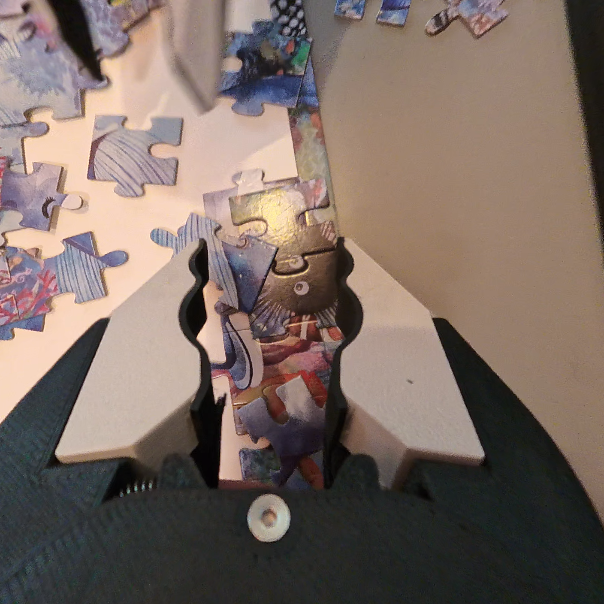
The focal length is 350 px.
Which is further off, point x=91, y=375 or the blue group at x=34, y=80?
blue group at x=34, y=80

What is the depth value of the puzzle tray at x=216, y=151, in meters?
0.16

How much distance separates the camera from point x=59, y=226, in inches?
7

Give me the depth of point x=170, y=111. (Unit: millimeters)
163

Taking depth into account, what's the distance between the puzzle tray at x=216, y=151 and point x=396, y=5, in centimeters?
11

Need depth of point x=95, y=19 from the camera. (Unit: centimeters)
16

